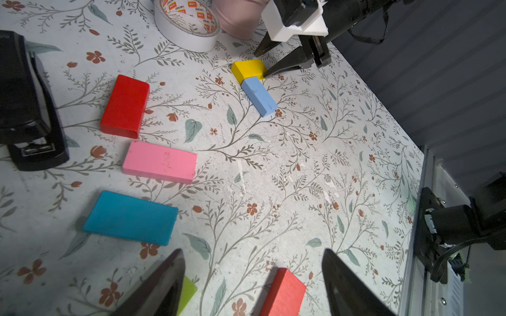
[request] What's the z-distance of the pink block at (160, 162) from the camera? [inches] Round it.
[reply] 7 in.
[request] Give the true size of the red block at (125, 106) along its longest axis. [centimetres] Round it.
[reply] 6 cm.
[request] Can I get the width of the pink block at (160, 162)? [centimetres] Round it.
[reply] 3 cm.
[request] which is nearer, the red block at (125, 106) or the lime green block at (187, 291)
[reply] The lime green block.
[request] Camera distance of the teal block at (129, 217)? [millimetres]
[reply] 141 mm.
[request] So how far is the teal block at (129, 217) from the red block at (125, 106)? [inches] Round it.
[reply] 4 in.
